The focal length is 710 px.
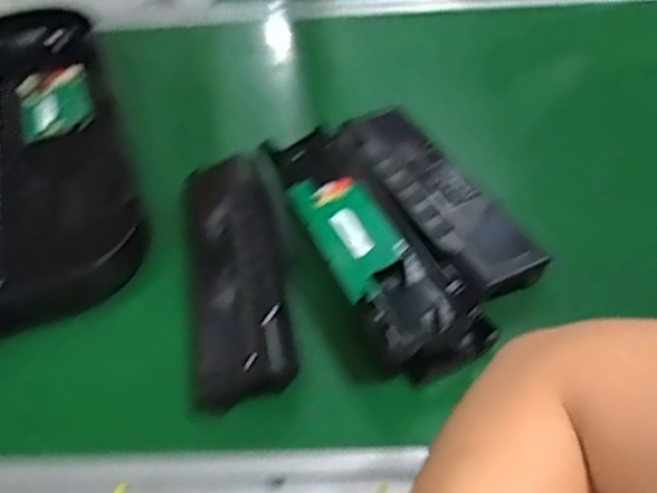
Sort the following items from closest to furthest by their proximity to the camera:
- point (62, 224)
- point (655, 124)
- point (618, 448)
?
point (618, 448) < point (655, 124) < point (62, 224)

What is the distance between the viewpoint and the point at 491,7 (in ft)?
2.911

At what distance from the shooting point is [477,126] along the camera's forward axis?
1044mm

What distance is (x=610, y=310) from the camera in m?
0.691

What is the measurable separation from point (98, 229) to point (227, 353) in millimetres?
208

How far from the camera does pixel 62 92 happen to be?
2.668ft

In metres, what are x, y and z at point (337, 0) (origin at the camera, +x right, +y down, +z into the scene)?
(0.016, -0.311, 0.922)

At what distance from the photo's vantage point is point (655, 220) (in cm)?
61.9

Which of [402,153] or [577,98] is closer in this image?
[402,153]

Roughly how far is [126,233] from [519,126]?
0.624 metres

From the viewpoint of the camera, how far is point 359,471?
43.9 cm

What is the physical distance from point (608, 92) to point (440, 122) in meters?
0.243

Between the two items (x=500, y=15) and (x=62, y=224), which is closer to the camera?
(x=62, y=224)

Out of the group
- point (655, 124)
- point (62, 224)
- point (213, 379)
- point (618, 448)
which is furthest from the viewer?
point (62, 224)

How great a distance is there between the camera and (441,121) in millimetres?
1048

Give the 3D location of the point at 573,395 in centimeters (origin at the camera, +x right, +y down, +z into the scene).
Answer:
(8.9, 5.4, 24.6)

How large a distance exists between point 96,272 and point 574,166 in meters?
0.435

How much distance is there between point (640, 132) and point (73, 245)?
0.490 meters

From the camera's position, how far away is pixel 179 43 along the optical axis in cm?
80.7

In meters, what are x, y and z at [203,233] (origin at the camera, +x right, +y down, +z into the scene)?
(-0.099, -0.010, 0.593)

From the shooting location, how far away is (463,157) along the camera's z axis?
3.570 ft

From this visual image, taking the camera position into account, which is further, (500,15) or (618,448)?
(500,15)

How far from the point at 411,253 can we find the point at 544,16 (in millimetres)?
508
